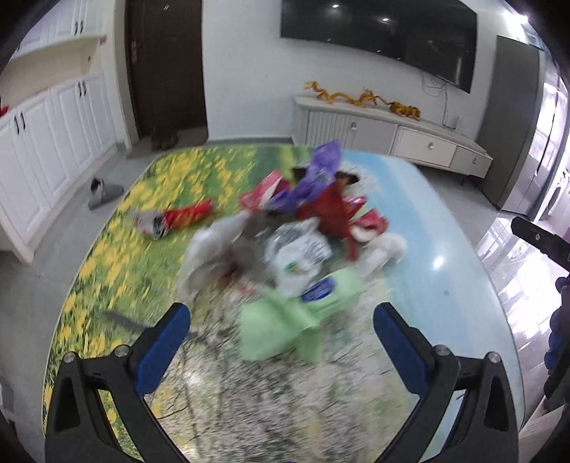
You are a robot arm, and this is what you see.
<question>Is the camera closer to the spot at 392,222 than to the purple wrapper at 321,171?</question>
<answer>Nope</answer>
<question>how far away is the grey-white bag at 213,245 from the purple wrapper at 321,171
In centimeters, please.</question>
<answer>Measured in 3D, the distance from the purple wrapper at 321,171 to the grey-white bag at 213,245 is 14.0 centimeters.</answer>
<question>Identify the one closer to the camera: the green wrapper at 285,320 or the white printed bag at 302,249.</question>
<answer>Comparing the green wrapper at 285,320 and the white printed bag at 302,249, the smaller distance from the camera belongs to the green wrapper.</answer>
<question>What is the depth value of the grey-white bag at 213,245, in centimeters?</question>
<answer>The depth of the grey-white bag at 213,245 is 20.3 centimeters.</answer>
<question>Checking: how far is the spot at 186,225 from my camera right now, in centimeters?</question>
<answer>Measured from the camera, the spot at 186,225 is 25.7 centimeters away.</answer>
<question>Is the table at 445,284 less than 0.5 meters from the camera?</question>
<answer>Yep</answer>
